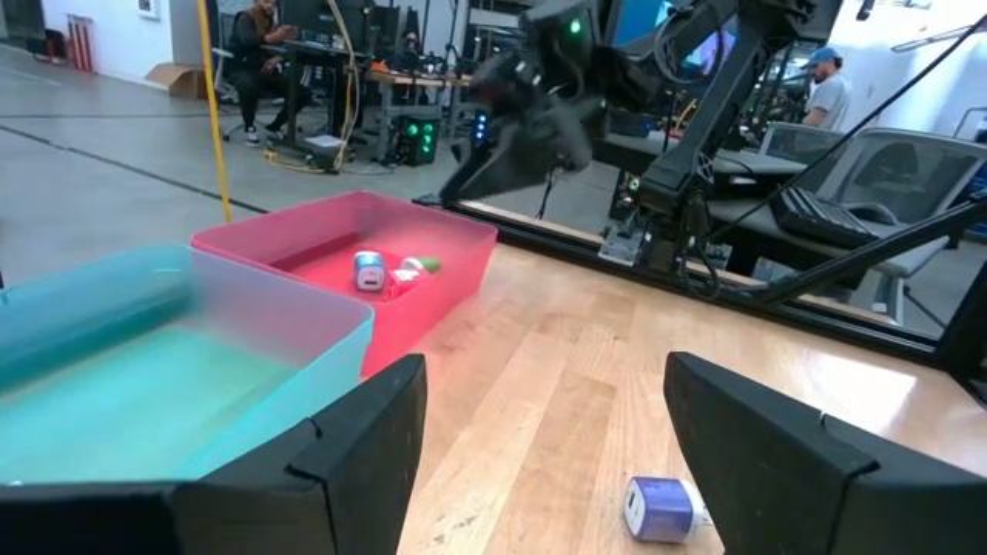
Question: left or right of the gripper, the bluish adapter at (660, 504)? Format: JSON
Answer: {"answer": "right"}

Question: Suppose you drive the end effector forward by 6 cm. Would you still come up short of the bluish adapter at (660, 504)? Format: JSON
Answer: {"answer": true}

